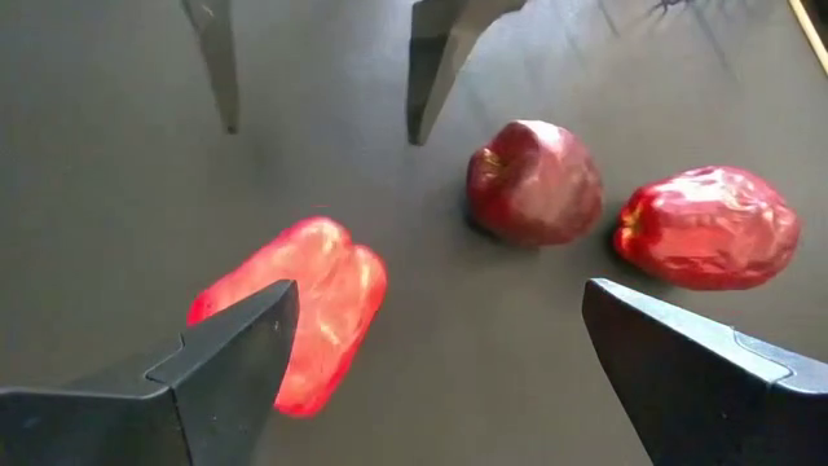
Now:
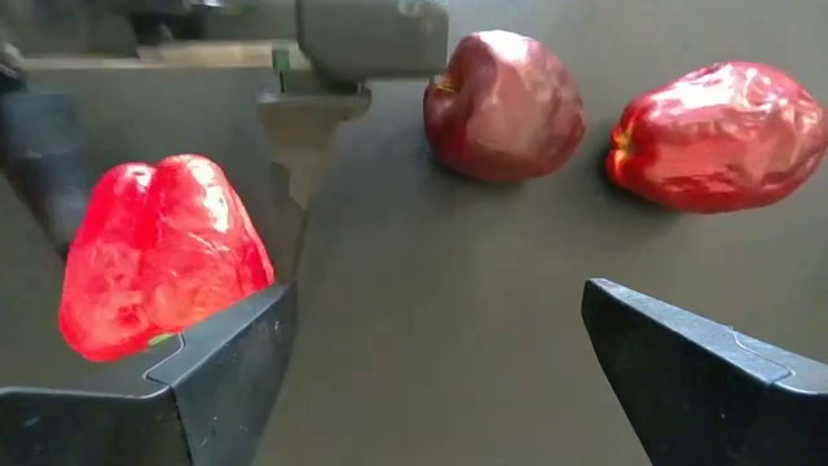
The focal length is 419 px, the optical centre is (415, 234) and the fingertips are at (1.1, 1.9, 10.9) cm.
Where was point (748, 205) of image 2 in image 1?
[733, 287]
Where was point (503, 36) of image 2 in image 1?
[545, 126]
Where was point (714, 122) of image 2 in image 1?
[710, 215]
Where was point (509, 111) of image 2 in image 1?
[546, 187]
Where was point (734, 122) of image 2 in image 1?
[725, 216]
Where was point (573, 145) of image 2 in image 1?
[592, 221]
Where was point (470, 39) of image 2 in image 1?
[517, 124]
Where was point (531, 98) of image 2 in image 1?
[565, 179]
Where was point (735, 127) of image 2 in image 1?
[726, 221]
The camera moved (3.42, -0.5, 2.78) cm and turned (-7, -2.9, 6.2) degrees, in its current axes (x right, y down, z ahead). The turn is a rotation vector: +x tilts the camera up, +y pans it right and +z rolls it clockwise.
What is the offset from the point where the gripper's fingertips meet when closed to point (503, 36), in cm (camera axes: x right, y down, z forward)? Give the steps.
Match in image 1: (545, 126)
Lens distortion: small
Without the rotation = (545, 126) rotated by (7, 2.9, -6.2) degrees = (559, 51)
Disparity in x = 559 - 503 = 56 px
Pixels from centre = 559 - 415 = 144 px
Depth = (focal length * move right - pixels from centre * move ahead) / disparity = (419 * 3.42 - 144 * 2.78) / 56 = (1432.98 - 400.32) / 56 = 1032.66 / 56 = 18.4 cm
Right of the camera = (x - centre x) * depth / focal length = (503 - 415) * 18.4 / 419 = 3.9 cm
Down from the camera = (y - centre y) * depth / focal length = (36 - 234) * 18.4 / 419 = -8.7 cm
From the fingertips = (right, down, depth) - fingertips = (3.9, -8.7, 18.4) - (1.1, 1.9, 10.9) = (2.8, -10.6, 7.5) cm
Would closing now pinch that exact spot? no
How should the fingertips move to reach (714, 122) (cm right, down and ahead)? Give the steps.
Match in image 1: (710, 215)
Lens distortion: small
Without the rotation = (710, 215) rotated by (7, 2.9, -6.2) degrees = (742, 126)
Disparity in x = 742 - 714 = 28 px
Pixels from centre = 742 - 415 = 327 px
Depth = (focal length * move right - pixels from centre * move ahead) / disparity = (419 * 3.42 - 327 * 2.78) / 28 = (1432.98 - 909.06) / 28 = 523.92 / 28 = 18.7 cm
Right of the camera: about 13.6 cm
Down from the camera: about -5.0 cm
From the fingertips = (right, down, depth) - fingertips = (13.6, -5.0, 18.7) - (1.1, 1.9, 10.9) = (12.5, -6.9, 7.8) cm
Would closing now pinch that exact spot? no
